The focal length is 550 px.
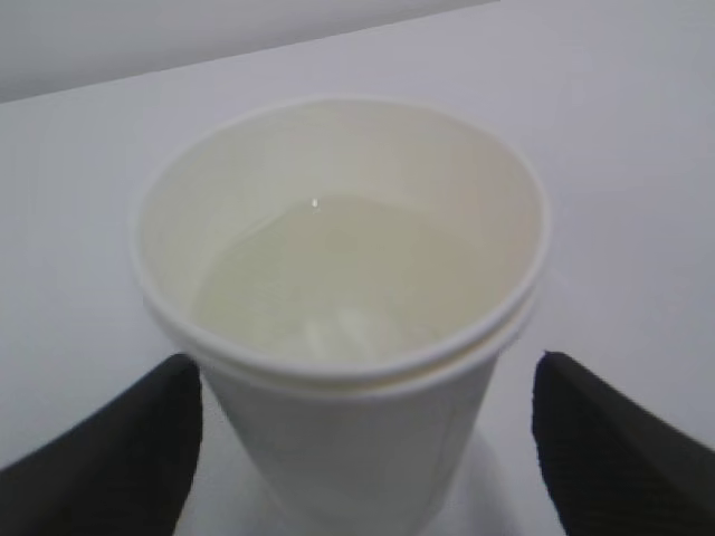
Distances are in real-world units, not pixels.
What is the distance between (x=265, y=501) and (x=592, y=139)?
226 millimetres

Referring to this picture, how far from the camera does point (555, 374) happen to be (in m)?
0.102

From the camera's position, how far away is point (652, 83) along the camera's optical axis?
0.316 metres

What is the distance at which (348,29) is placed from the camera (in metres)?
0.411

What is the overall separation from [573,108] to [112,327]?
0.249 metres

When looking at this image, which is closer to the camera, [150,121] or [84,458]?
[84,458]

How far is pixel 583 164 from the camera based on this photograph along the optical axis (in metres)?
0.258

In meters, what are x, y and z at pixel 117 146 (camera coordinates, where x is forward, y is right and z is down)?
(0.289, -0.125, -0.054)

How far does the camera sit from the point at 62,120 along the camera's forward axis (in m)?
0.312

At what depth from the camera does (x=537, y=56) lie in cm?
35.1

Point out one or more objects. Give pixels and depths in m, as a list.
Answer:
- cup (341,336): 0.180 m

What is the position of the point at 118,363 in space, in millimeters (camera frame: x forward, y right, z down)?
(182, -79, 37)

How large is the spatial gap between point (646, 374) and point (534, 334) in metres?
0.034

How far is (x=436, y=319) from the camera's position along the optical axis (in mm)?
186

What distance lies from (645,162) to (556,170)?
0.041 meters

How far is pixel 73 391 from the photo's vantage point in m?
0.175

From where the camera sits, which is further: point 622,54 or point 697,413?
point 622,54

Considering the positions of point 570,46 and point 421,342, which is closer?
point 421,342
